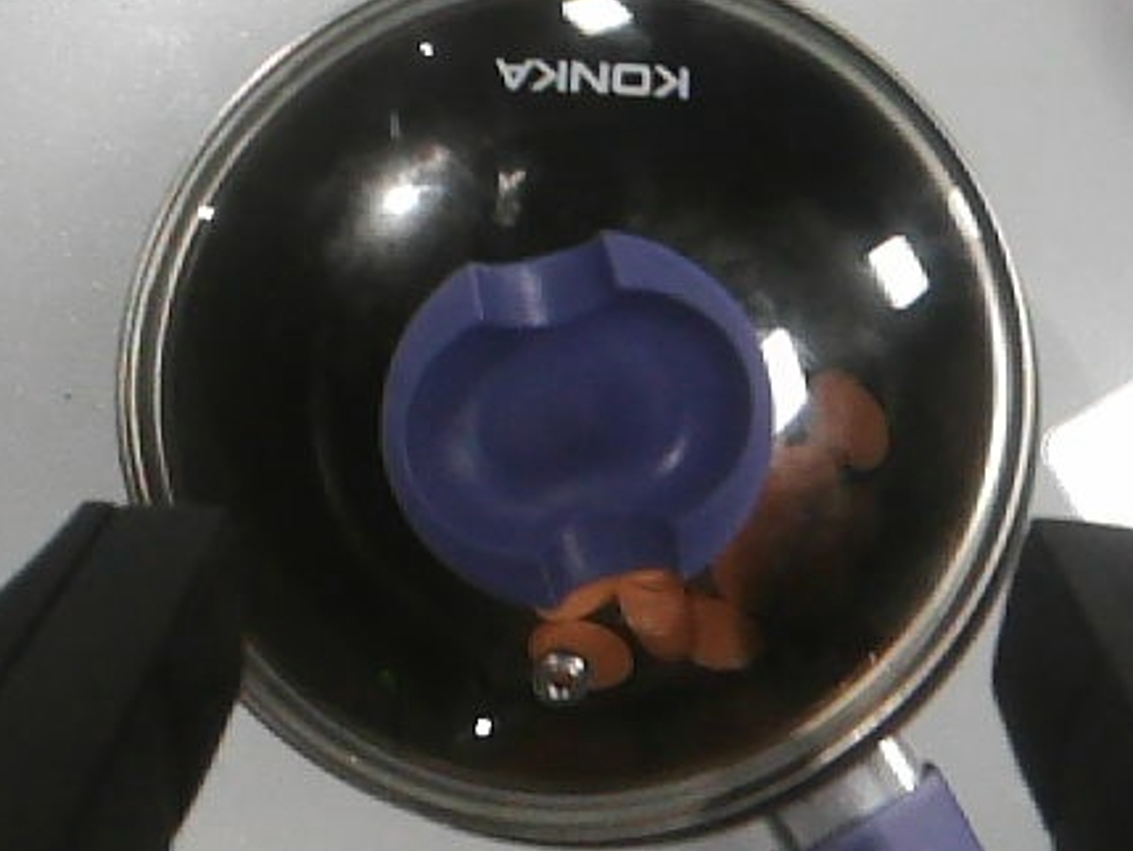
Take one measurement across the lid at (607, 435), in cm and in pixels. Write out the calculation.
True span ≈ 17.6 cm
Opposite edges: (368, 2), (799, 784)
Span in pixels = sqrt((799 - 368)^2 + (784 - 2)^2) = 893 px
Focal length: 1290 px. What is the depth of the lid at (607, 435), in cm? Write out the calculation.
Depth = focal length * true span / span in pixels = 1290 * 17.6 / 893 = 25.4 cm
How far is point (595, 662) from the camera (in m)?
0.25
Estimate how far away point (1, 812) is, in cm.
7.2
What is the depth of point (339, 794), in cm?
33.9
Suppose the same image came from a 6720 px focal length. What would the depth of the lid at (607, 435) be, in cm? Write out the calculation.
Depth = focal length * true span / span in pixels = 6720 * 17.6 / 893 = 132.4 cm
